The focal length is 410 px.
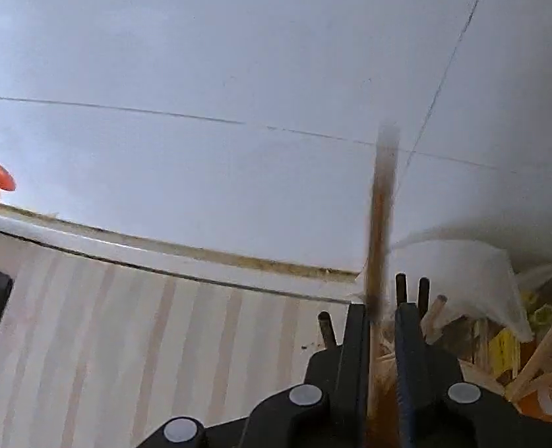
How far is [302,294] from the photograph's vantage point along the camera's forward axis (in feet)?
1.40

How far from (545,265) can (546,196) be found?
79 millimetres

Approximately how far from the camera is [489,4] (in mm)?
153

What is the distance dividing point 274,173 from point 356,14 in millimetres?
138

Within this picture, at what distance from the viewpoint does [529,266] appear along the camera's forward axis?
327mm

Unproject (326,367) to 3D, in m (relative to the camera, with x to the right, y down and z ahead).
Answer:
(0.011, 0.034, 0.090)

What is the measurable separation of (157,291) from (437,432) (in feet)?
1.30

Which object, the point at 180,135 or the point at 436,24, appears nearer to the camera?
the point at 436,24

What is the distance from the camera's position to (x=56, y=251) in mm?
444

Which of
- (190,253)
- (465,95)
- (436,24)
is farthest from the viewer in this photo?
(190,253)

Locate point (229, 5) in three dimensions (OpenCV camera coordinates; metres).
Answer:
(-0.030, -0.112, 0.188)

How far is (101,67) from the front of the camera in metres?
0.24

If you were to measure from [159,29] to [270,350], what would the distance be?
0.31 meters

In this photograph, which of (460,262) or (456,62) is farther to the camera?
(460,262)

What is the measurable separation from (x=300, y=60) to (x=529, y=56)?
0.414 feet

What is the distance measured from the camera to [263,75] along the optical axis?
0.731 ft

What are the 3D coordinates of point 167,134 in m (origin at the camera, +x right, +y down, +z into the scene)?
(-0.080, -0.062, 0.278)

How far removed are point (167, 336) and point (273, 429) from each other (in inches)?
14.17

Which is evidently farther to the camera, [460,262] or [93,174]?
[93,174]

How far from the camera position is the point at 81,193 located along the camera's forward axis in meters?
0.37

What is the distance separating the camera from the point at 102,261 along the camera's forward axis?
44.4cm

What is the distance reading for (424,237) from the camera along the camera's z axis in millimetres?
320

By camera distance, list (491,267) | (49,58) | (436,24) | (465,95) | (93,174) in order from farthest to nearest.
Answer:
(93,174) > (491,267) > (49,58) > (465,95) > (436,24)
